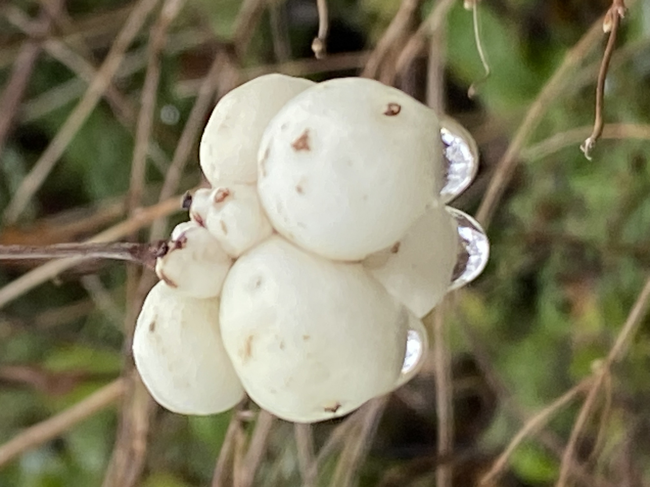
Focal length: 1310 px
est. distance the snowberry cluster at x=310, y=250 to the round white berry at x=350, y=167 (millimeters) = 6
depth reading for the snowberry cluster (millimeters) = 78
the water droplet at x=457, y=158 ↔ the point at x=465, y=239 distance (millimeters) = 8
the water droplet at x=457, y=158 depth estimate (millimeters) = 83
